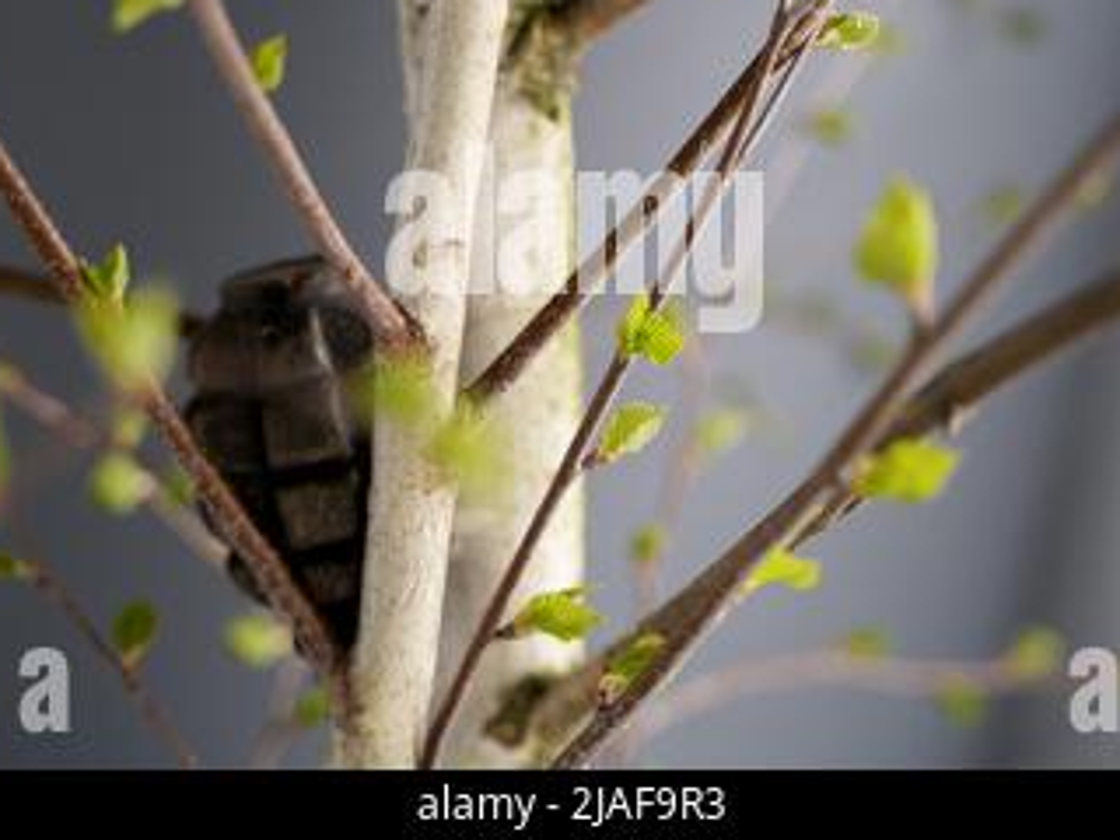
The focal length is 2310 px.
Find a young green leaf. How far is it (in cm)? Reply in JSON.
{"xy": [901, 243], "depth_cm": 37.0}
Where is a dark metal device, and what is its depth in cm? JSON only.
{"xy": [292, 425], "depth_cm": 54.0}
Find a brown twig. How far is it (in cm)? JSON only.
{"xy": [610, 379], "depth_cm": 46.6}
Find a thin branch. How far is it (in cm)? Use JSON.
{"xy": [22, 484], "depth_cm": 49.3}
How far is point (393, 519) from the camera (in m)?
0.503
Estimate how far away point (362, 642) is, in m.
0.519
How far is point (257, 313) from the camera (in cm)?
54.9
